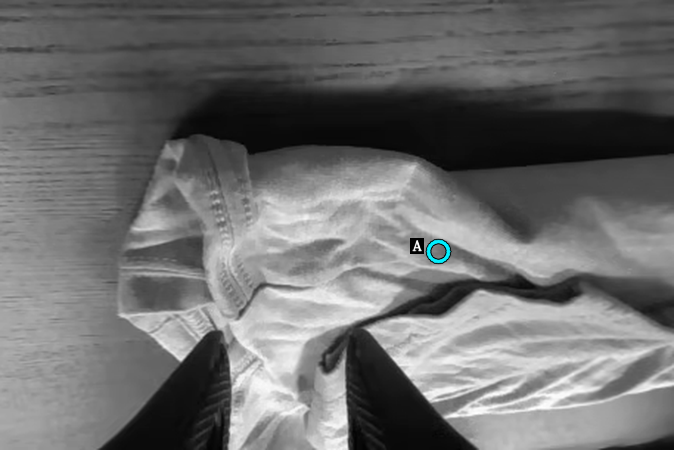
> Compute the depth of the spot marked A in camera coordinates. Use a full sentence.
The spot marked A has a depth from the camera of 15.1 cm.
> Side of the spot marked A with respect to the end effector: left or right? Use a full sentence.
Aligning the TCP with the spot marked A requires a shift to the right.
